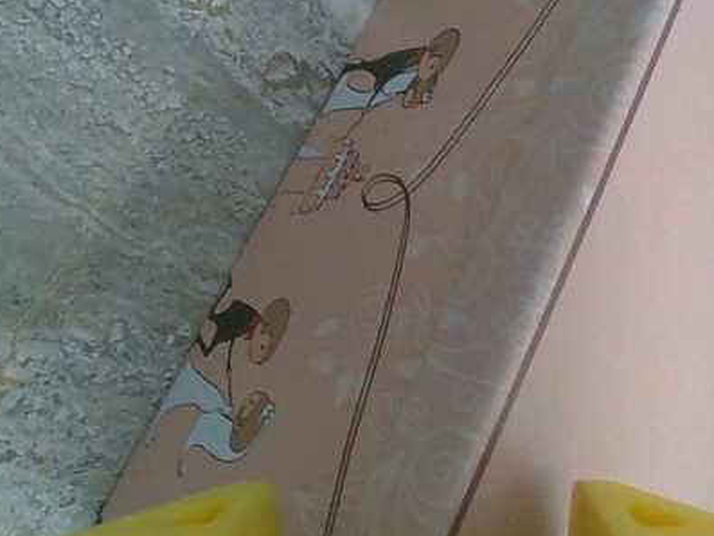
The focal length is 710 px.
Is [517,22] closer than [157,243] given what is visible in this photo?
Yes

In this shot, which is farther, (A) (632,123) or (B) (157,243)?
(B) (157,243)

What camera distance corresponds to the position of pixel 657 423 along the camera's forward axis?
0.352 ft

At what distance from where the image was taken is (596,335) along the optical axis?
0.317 ft

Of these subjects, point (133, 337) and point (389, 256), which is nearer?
point (389, 256)

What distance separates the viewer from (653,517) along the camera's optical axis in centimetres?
7.7

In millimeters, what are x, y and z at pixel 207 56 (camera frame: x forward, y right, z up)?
(148, -31, 44)

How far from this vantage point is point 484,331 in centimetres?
9.2

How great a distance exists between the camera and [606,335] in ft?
0.322

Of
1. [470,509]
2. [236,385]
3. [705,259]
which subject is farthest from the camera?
[236,385]

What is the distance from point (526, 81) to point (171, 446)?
94 mm

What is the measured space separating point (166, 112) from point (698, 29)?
0.099 meters

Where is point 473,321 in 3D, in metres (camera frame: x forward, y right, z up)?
(0.094, 0.016, -0.007)

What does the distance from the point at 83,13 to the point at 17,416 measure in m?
0.075

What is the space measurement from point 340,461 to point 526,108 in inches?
2.42

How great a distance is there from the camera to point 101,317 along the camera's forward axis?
0.142 meters

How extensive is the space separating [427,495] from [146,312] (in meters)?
0.081

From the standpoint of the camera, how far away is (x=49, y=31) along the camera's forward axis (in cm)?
13.0

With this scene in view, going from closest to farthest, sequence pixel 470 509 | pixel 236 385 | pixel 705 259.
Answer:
pixel 470 509 < pixel 705 259 < pixel 236 385

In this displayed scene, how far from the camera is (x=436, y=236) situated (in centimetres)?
11.2

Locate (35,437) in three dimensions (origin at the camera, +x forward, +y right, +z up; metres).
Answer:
(0.138, -0.060, -0.032)

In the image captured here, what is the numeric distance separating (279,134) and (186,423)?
0.065 m

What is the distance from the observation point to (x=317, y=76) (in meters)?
0.163
